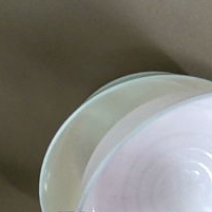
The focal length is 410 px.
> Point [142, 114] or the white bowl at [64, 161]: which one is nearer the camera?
point [142, 114]
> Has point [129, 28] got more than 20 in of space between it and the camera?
no
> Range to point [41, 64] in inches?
8.9 in
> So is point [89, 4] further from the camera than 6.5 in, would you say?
yes
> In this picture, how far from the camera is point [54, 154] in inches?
8.9 in
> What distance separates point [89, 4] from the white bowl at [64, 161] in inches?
3.4 in
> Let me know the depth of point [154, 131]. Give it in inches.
7.9 in
